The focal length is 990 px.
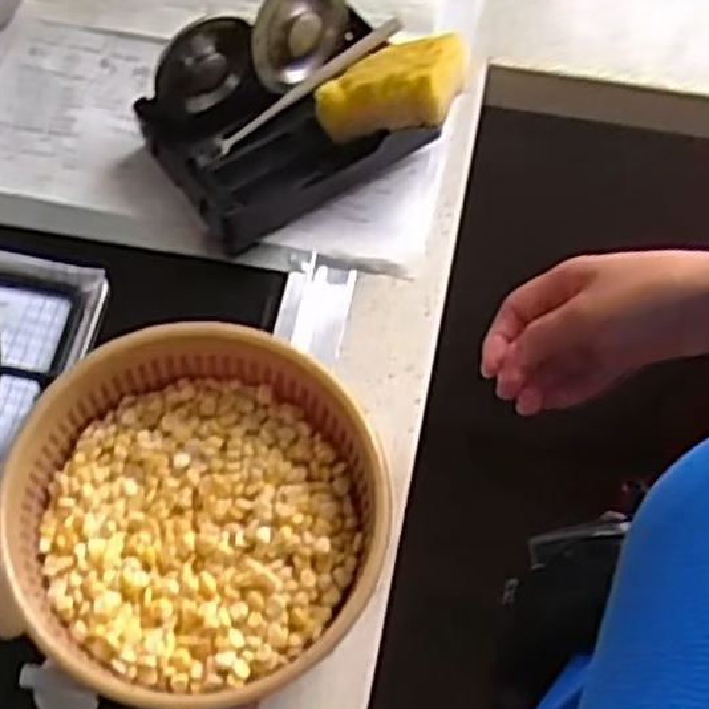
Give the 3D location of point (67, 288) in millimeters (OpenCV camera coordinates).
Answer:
(-194, -45, 649)

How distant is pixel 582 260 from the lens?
0.54 meters

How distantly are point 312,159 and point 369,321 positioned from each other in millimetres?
126

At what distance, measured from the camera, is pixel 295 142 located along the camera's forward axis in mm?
713

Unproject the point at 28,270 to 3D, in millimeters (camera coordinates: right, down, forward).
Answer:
(-222, -58, 650)

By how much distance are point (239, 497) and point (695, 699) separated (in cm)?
32.7

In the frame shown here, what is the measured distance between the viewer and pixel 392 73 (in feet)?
2.16

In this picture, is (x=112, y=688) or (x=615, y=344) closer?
(x=112, y=688)

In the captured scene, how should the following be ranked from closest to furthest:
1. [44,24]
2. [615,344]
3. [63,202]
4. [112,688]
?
[112,688], [615,344], [63,202], [44,24]

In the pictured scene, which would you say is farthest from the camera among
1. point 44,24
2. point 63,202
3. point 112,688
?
point 44,24

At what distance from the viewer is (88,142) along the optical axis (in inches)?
28.21

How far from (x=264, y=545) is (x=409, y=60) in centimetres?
33.5

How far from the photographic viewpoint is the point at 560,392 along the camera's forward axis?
1.882 ft

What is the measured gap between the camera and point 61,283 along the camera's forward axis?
64.9 centimetres

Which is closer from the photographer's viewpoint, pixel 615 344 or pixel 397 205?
pixel 615 344

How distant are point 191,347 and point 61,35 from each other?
1.138ft

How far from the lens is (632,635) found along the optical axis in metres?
0.30

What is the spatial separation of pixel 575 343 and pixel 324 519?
0.542 feet

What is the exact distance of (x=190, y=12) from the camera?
0.77m

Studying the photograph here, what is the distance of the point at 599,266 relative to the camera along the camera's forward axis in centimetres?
53.5

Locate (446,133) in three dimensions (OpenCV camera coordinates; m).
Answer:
(0.063, -0.157, 0.722)

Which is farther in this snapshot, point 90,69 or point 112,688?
point 90,69

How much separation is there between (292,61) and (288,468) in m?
0.33
